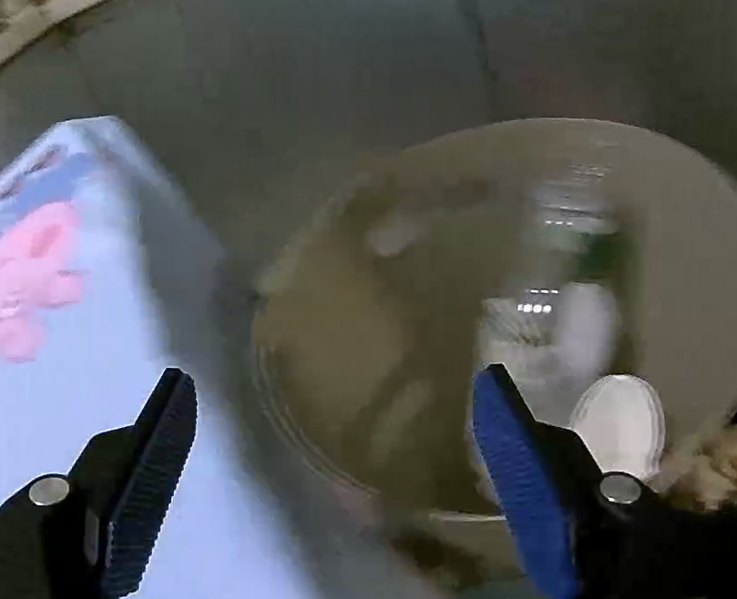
How far is pixel x=54, y=187 from me, looking through this camera?
It's 361 mm away.
Distance of pixel x=66, y=430 from the lens?
Looks like 197 mm.
What's the depth to pixel x=292, y=543?
I'd say 149 mm.
What depth would a depth sensor at the camera report for pixel x=18, y=411?
Its depth is about 215 mm.
camera to pixel x=642, y=131 distance pls
Pixel x=642, y=131 sits about 233 mm away.
